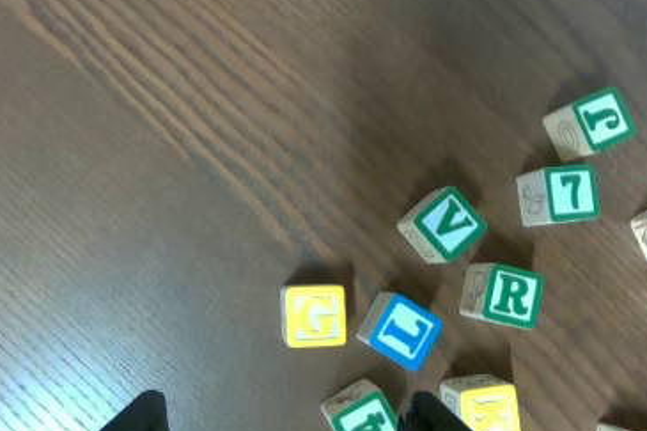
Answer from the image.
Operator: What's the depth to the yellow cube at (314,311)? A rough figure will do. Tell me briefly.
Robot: About 29 centimetres.
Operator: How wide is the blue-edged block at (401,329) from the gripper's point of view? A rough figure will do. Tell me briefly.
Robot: That'd be about 4 centimetres.
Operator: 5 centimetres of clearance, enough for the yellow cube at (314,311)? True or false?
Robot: True
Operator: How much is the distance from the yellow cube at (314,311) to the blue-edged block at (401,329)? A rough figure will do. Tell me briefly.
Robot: 5 centimetres
